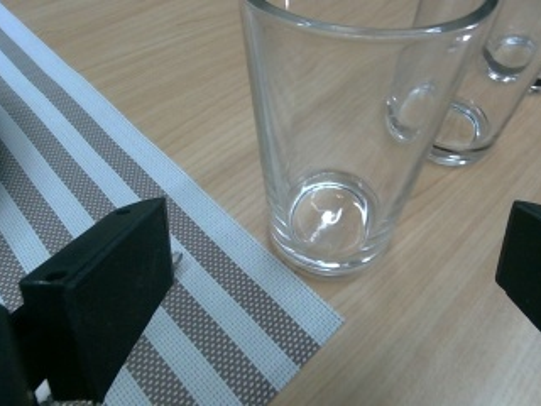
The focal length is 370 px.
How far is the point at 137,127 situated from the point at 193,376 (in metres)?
0.146

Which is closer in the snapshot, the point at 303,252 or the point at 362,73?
the point at 362,73

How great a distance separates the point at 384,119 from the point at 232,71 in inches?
7.26

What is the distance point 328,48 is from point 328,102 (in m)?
0.015

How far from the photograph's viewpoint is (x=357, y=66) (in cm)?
7.8

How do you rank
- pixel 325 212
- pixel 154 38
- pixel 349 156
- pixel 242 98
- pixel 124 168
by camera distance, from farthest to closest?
1. pixel 154 38
2. pixel 242 98
3. pixel 124 168
4. pixel 325 212
5. pixel 349 156

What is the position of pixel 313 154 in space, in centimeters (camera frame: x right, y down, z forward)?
(1.2, -1.4, 10.4)

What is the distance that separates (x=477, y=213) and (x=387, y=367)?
0.090 m

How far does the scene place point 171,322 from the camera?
0.150 metres

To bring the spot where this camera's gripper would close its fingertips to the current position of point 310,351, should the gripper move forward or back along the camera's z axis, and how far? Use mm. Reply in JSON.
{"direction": "forward", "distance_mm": 28}

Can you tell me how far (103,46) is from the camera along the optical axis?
0.277m

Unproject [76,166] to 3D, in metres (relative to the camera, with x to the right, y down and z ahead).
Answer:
(-0.103, -0.019, 0.205)

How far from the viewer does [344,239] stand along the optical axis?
5.30 inches

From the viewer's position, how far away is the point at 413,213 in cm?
17.5

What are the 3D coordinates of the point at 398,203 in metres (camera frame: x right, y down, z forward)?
(0.045, 0.000, 0.126)

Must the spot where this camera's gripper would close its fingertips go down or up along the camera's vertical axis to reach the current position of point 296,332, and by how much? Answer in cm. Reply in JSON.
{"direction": "down", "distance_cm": 4.4}

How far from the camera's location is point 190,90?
241mm

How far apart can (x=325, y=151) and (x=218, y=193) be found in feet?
0.320

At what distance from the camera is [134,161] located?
20.5 cm

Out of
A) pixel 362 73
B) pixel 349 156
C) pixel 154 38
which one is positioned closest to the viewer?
pixel 362 73

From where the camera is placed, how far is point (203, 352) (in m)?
0.142

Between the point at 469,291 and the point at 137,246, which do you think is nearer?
the point at 137,246

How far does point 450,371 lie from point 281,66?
12.5 centimetres

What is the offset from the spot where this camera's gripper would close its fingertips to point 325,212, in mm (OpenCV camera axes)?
(0, -4, 11)

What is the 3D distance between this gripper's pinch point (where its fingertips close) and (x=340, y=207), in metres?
0.011

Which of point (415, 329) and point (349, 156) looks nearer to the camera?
point (349, 156)

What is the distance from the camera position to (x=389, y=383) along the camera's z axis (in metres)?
0.132
